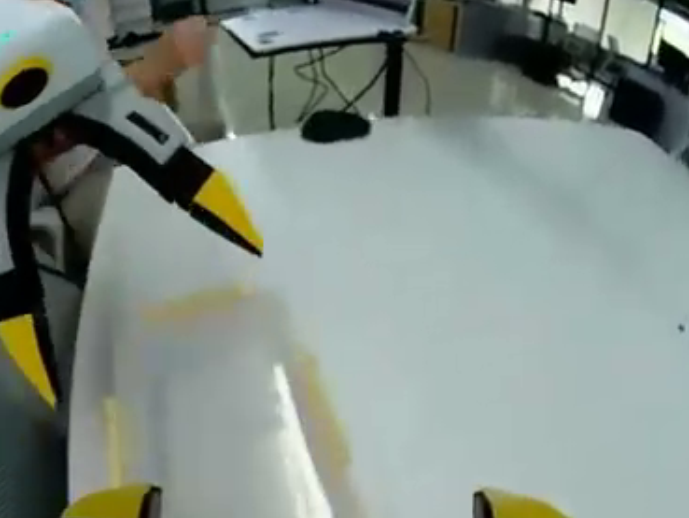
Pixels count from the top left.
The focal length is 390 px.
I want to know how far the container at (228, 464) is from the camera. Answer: It's about 0.216 m away.
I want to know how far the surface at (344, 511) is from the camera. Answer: It's about 0.198 m away.
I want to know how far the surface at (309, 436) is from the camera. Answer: It's about 0.234 m away.
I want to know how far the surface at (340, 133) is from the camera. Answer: It's about 0.547 m away.
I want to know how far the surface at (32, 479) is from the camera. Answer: It's about 0.185 m away.
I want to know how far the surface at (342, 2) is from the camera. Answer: It's about 0.684 m away.
